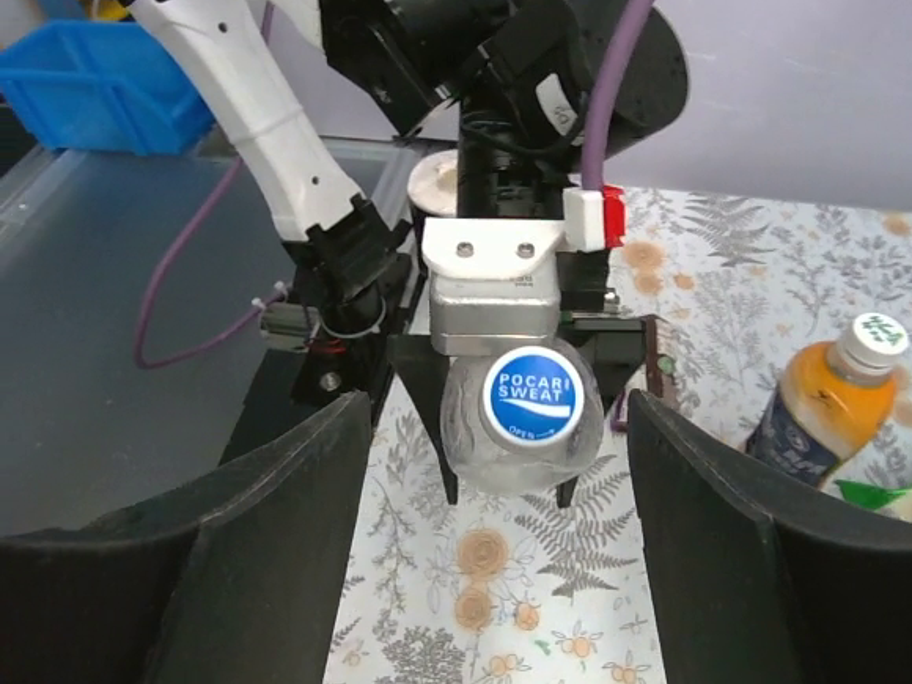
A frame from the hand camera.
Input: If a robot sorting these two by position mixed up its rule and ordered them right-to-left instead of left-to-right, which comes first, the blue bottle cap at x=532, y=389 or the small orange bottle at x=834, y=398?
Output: the small orange bottle
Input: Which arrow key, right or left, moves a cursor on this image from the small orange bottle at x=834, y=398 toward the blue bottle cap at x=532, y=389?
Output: left
